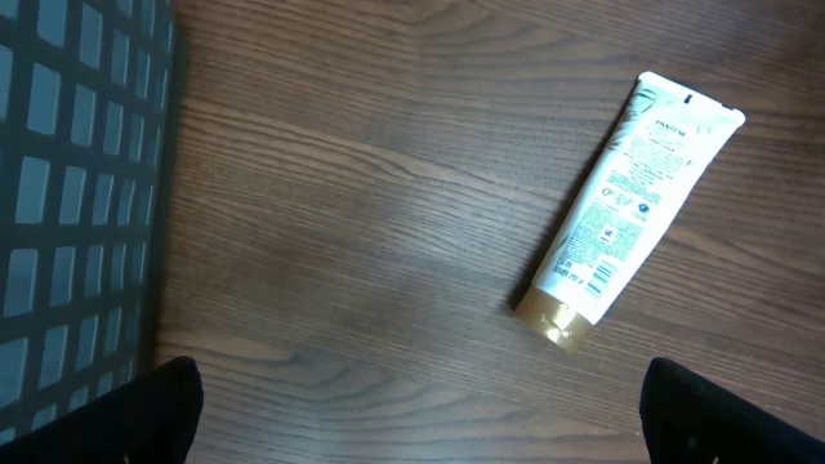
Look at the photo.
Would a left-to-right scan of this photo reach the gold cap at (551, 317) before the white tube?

Yes.

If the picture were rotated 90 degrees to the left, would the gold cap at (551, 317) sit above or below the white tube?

Below.

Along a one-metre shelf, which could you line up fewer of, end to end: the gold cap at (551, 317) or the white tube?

The white tube.

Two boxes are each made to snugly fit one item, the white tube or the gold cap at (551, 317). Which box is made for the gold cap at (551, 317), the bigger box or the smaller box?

The smaller box.

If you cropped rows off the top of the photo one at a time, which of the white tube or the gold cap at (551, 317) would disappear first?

The white tube.

